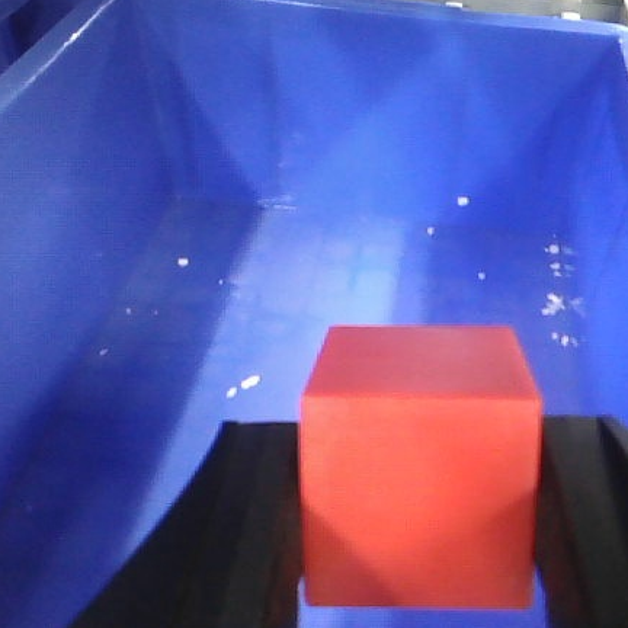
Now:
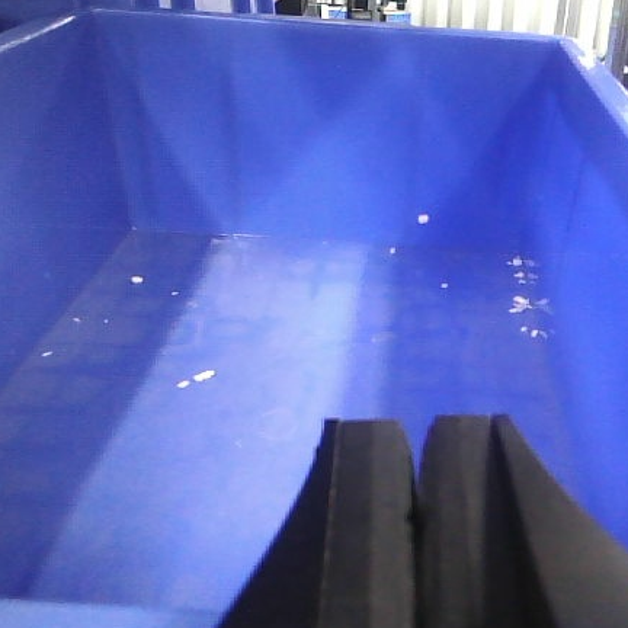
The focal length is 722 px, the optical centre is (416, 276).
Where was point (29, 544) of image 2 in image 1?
[100, 565]
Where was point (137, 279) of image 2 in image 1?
[183, 262]
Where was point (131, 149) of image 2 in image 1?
[172, 124]
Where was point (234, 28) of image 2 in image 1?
[277, 10]
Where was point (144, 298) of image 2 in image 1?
[190, 286]
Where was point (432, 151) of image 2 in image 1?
[476, 139]
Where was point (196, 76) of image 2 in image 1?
[237, 56]
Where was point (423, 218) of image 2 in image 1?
[463, 201]
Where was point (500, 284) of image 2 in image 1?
[536, 277]
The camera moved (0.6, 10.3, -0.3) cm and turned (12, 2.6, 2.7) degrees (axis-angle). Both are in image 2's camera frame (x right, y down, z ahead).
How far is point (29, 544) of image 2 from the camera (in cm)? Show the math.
Match in image 1: (100, 565)
Lens distortion: small
Corrected for the turn = (100, 565) rotated by (-12, -2.6, -2.7) degrees = (38, 788)
Disparity in y = 788 - 544 = 244 px
Pixels from centre = 788 - 276 = 512 px
Depth = (focal length * move down - pixels from centre * move ahead) / disparity = (722 * 10.3 - 512 * (-0.3)) / 244 = (7436.6 - (-153.6)) / 244 = 7590.2 / 244 = 31.1 cm
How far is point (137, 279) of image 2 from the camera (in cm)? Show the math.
Match in image 1: (183, 262)
Lens distortion: small
Corrected for the turn = (183, 262) rotated by (-12, -2.6, -2.7) degrees = (144, 428)
Disparity in y = 428 - 279 = 149 px
Pixels from centre = 428 - 276 = 152 px
Depth = (focal length * move down - pixels from centre * move ahead) / disparity = (722 * 10.3 - 152 * (-0.3)) / 149 = (7436.6 - (-45.6)) / 149 = 7482.2 / 149 = 50.2 cm
